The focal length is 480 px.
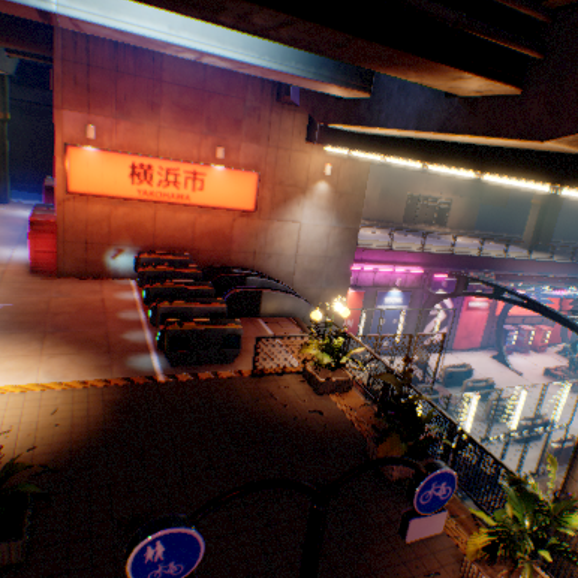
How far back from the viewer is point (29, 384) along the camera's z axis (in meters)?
11.7

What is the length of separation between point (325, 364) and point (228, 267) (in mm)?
9342

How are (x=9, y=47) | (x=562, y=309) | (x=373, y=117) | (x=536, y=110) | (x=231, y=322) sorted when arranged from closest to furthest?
(x=536, y=110)
(x=373, y=117)
(x=231, y=322)
(x=9, y=47)
(x=562, y=309)

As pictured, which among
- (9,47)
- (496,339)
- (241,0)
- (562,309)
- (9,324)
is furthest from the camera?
(562,309)

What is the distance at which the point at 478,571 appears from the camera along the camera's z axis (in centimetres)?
679

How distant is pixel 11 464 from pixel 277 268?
602 inches

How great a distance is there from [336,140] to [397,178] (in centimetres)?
3508

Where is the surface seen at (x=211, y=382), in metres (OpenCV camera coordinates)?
(-1.86, 2.40, 12.59)

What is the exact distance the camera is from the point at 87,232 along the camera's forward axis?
1904cm

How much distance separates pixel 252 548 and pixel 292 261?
1557 cm

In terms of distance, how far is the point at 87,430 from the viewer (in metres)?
10.2

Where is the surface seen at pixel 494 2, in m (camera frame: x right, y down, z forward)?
(3.20, -4.42, 7.13)

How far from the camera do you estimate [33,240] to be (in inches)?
737

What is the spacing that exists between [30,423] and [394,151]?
11429 mm

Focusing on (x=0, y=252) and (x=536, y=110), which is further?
(x=0, y=252)

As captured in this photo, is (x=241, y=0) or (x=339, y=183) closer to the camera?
(x=241, y=0)

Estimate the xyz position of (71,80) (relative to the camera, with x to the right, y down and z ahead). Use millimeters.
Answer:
(-6972, -6861, 17423)

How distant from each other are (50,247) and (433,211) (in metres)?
46.4

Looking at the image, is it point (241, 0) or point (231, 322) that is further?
point (231, 322)

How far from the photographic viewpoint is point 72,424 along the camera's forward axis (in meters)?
10.4

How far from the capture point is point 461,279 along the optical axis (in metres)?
26.4

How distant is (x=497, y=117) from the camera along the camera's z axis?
28.1ft

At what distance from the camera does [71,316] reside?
618 inches
